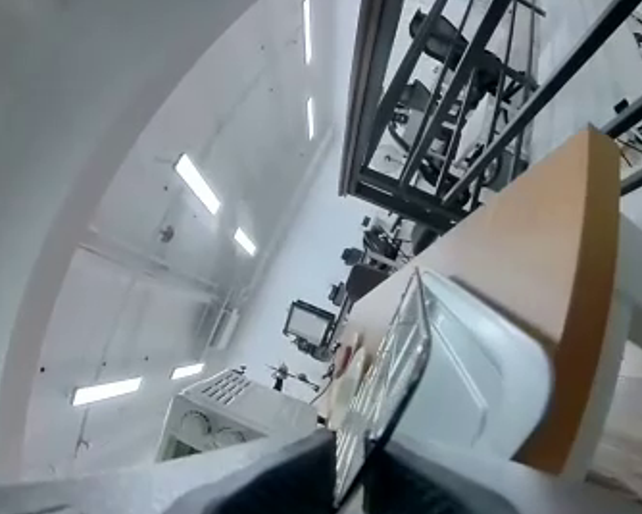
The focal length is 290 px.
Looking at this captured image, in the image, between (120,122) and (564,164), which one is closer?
(564,164)

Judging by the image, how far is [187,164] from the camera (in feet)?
9.696

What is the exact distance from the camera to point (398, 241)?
132.71 inches

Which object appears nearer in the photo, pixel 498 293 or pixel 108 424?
pixel 498 293

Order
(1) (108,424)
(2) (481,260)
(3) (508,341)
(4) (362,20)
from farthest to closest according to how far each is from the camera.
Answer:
1. (1) (108,424)
2. (4) (362,20)
3. (2) (481,260)
4. (3) (508,341)

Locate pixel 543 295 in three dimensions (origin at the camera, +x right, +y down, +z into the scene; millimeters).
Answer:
(97, 15, 105)

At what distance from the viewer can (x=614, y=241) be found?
0.088m

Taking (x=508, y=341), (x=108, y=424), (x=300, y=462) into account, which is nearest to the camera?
(x=300, y=462)

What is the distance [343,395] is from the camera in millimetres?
425

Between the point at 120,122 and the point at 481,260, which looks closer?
the point at 481,260

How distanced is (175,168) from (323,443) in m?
3.282

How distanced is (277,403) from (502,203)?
57.0 centimetres

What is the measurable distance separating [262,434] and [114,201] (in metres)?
3.310

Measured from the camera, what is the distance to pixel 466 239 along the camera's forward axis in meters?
0.234

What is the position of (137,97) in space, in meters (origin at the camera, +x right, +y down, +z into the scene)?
(-0.981, -0.861, 1.352)

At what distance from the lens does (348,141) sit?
3.039 ft

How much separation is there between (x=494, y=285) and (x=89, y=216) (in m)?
1.771

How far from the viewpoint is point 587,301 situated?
0.279ft

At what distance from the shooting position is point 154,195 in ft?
10.936

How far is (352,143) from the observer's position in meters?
0.920

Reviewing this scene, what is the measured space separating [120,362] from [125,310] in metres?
0.773

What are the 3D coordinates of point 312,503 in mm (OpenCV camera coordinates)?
(-5, 83, 78)

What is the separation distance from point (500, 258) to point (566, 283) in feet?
0.220
